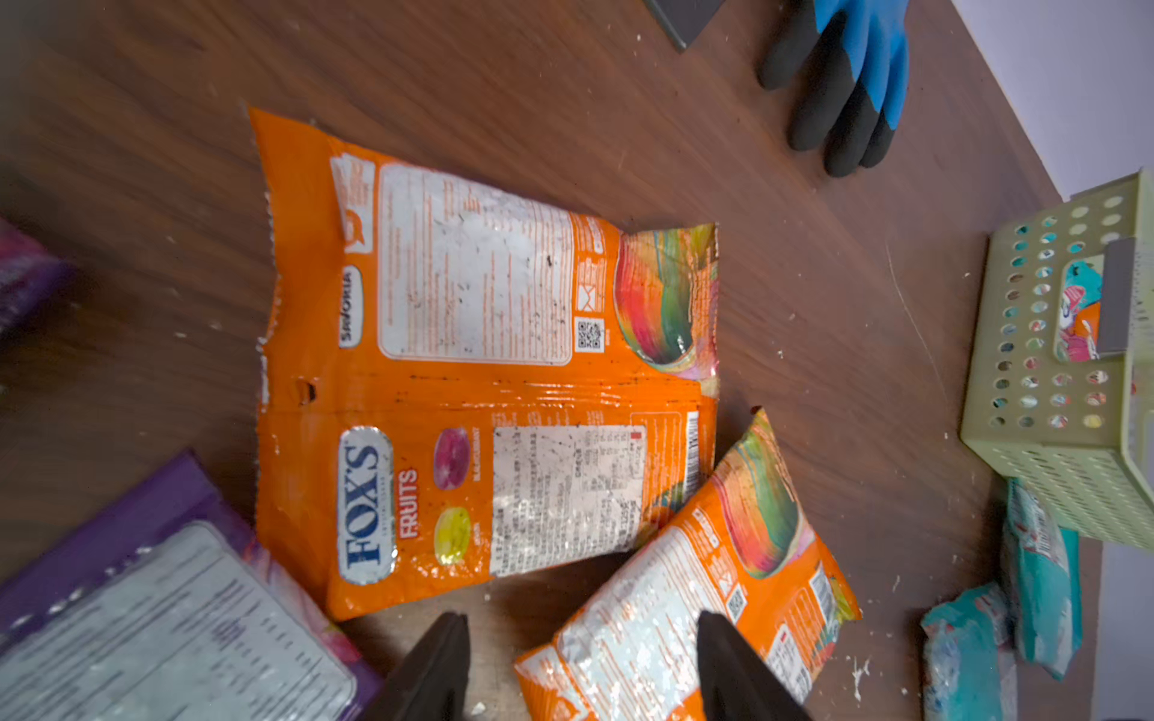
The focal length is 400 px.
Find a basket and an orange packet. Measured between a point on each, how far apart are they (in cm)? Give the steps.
Basket: pixel (1055, 416), depth ≈ 27.8 cm
Orange packet: pixel (487, 424), depth ≈ 13.5 cm
Difference across the image ≈ 35.9 cm
Depth difference = 27.8 - 13.5 = 14.3 cm
Straight-line distance = √(difference across the image² + depth difference²) = √(35.9² + 14.3²) = 38.6 cm
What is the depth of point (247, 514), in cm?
11.6
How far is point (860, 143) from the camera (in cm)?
24.2
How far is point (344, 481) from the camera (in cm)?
11.6
